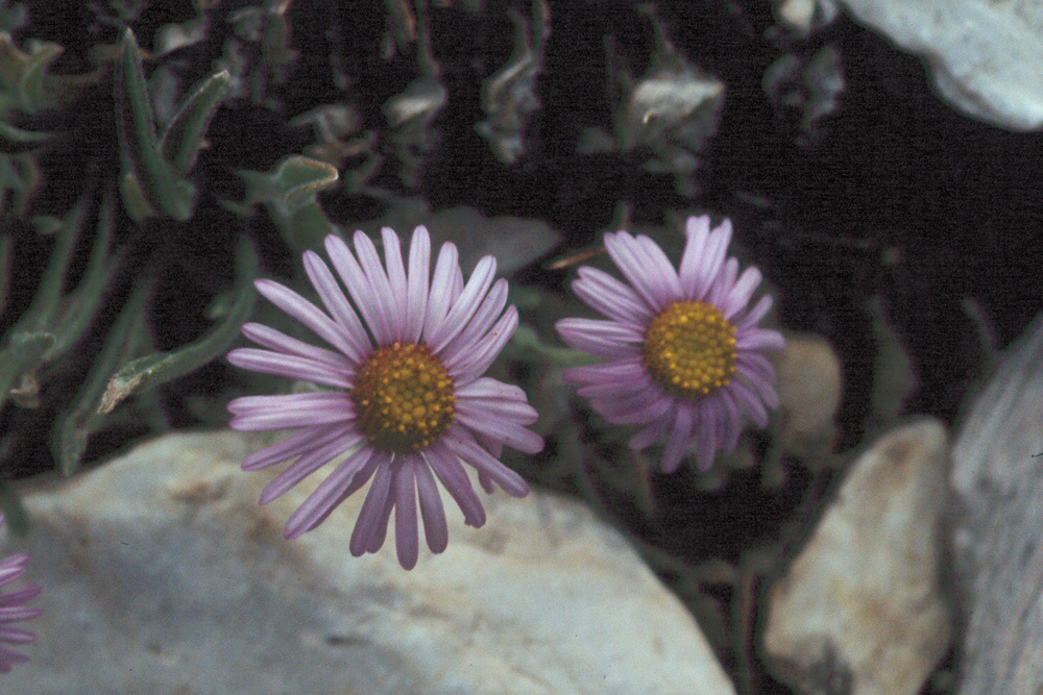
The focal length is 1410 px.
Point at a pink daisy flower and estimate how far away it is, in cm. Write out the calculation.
Position in the image: (388, 390)
Endpoints: (385, 230), (407, 568)
Span in the image = √((407 - 385)² + (568 - 230)²) = 339 px
Actual span ≈ 3.3 cm
Depth = focal length × actual span / span in the image = 1410 × 3.3 / 339 = 13.7 cm
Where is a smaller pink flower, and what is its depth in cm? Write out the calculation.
Position in the image: (675, 343)
Endpoints: (641, 237), (712, 462)
Span in the image = √((712 - 641)² + (462 - 237)²) = 236 px
Actual span ≈ 2.5 cm
Depth = focal length × actual span / span in the image = 1410 × 2.5 / 236 = 14.9 cm
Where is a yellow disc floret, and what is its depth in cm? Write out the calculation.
Position in the image: (403, 398)
Endpoints: (402, 452), (405, 345)
Span in the image = √((405 - 402)² + (452 - 345)²) = 107 px
Actual span ≈ 1.0 cm
Depth = focal length × actual span / span in the image = 1410 × 1.0 / 107 = 13.2 cm
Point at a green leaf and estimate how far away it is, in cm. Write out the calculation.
Position in the image: (97, 382)
Endpoints: (59, 468), (147, 284)
Span in the image = √((147 - 59)² + (468 - 284)²) = 204 px
Actual span ≈ 2.2 cm
Depth = focal length × actual span / span in the image = 1410 × 2.2 / 204 = 15.2 cm
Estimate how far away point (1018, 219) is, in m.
0.17
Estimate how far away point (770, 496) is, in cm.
18.4
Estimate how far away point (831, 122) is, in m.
0.17
